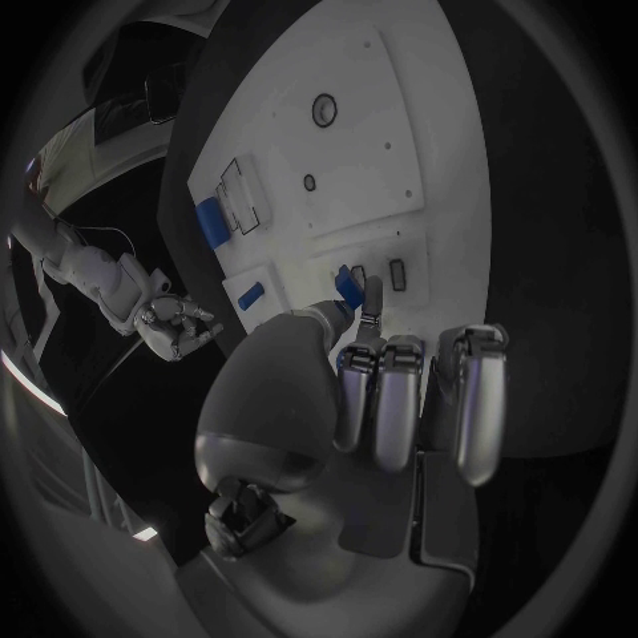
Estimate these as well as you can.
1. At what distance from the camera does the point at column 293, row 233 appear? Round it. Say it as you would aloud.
Eighteen centimetres.
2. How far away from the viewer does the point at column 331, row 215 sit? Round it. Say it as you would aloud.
Fourteen centimetres.
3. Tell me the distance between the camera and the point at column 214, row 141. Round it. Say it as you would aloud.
Seventeen centimetres.
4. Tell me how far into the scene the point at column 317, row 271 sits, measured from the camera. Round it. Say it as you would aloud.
Eighteen centimetres.
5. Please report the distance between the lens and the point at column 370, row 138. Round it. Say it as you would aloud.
Ten centimetres.
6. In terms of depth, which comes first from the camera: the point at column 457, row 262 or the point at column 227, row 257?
The point at column 457, row 262.
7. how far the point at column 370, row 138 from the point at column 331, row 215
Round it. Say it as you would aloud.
Six centimetres.
